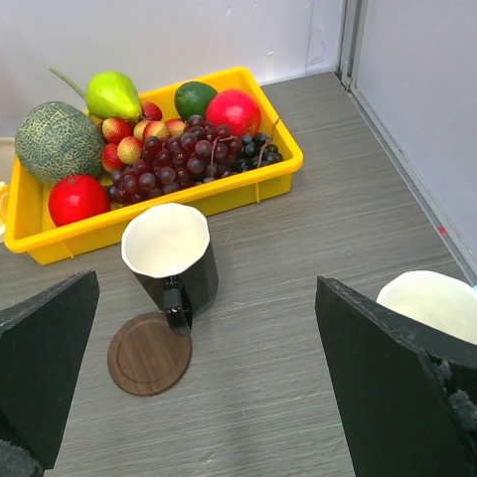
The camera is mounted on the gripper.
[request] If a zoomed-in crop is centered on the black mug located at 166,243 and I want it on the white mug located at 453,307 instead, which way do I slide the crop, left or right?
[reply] right
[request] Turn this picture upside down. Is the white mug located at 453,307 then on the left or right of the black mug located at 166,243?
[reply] left
